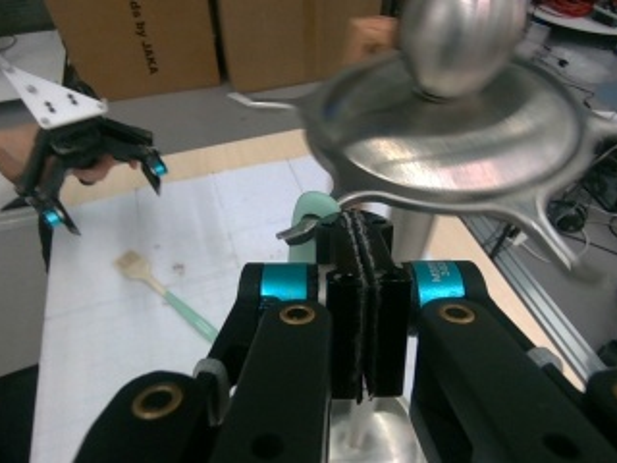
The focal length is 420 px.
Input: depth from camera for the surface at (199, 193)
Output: 65.9 cm.
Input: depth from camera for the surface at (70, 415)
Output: 44.0 cm.
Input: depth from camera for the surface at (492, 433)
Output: 4.9 cm.
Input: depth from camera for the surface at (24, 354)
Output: 113.3 cm.
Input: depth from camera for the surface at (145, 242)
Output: 59.5 cm.
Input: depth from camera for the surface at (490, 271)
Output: 58.7 cm.
